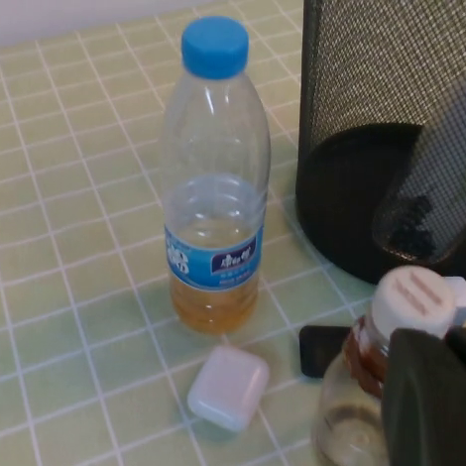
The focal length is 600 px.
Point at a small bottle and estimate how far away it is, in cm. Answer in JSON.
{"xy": [214, 139], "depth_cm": 30.5}
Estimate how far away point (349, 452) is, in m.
0.339
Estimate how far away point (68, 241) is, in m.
0.499
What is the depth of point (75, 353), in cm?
43.3
